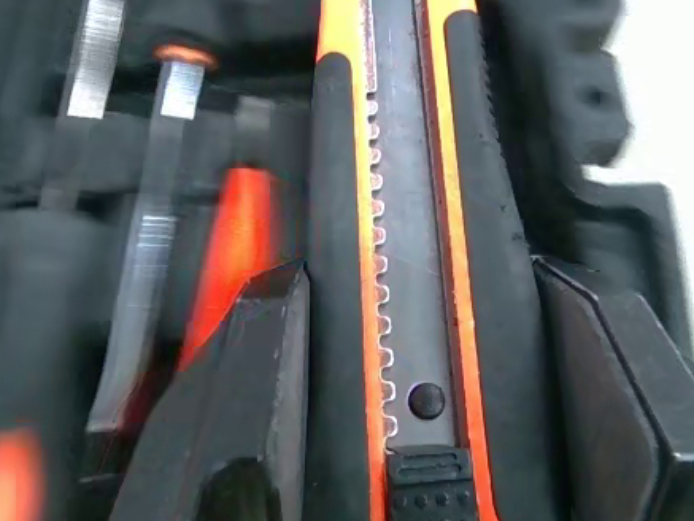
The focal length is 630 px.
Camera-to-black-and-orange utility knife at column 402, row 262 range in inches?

3.7

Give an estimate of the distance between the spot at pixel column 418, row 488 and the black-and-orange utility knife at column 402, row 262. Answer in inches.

1.3

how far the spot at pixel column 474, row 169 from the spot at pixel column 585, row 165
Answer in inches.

1.1

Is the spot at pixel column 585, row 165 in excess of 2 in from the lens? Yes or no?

Yes

